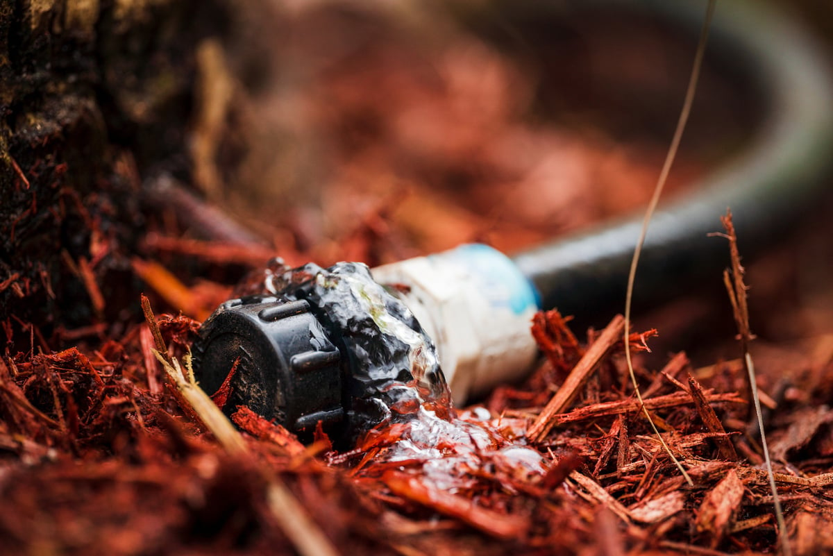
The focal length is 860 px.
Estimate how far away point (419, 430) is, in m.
0.207
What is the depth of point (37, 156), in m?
0.235
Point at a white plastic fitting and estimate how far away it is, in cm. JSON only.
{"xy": [470, 314], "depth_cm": 23.7}
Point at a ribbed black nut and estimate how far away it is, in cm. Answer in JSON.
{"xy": [271, 361], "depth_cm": 19.6}
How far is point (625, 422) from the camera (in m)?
0.218
